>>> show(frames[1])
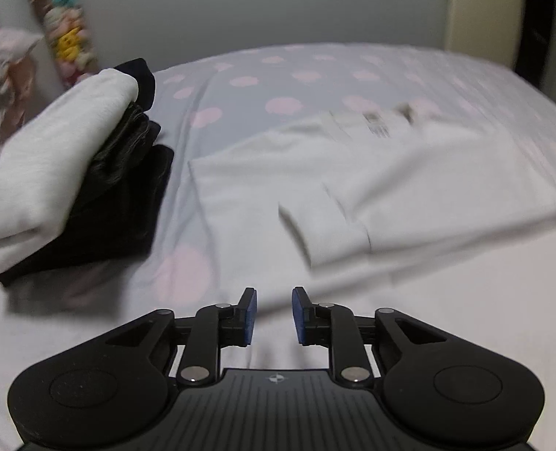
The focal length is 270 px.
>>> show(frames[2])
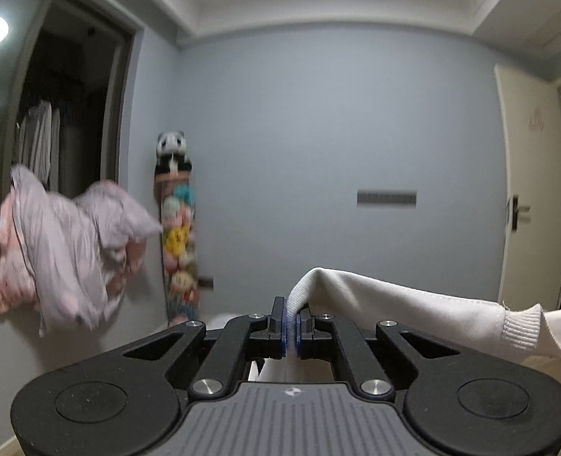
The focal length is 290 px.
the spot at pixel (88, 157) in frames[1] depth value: 20 centimeters
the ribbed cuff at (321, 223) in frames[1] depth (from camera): 28 centimeters
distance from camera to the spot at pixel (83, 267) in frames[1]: 28 centimeters
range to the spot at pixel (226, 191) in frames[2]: 197 centimeters
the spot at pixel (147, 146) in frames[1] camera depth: 30 centimeters
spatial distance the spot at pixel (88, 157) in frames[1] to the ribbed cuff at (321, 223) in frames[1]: 24 centimeters
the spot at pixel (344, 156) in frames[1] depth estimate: 35 centimeters
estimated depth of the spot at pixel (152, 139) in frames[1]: 32 centimeters
